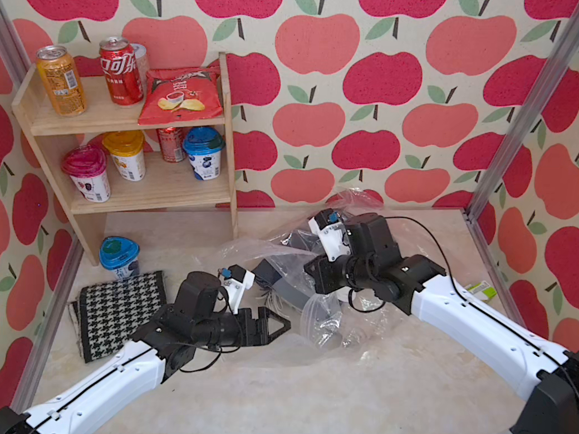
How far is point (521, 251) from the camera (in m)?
0.99
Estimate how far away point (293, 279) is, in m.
0.89
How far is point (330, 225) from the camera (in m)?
0.73
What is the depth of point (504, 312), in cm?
101.9
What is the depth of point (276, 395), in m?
0.88
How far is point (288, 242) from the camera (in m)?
0.93
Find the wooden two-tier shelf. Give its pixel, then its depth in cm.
(166, 188), 99.7 cm
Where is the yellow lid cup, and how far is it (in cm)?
(126, 148), 92.8 cm
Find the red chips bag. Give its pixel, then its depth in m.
(171, 94), 0.787 m
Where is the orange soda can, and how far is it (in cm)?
(63, 84), 74.6 cm
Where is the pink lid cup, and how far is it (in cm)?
(87, 166), 87.9 cm
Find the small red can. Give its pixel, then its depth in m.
(170, 139), 0.982 m
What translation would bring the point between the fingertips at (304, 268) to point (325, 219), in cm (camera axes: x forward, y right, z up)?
-9.8, 2.7, 9.3
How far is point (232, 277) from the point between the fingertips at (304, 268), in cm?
16.9
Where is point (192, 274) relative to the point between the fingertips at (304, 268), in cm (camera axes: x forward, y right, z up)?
-16.6, -20.3, -0.1
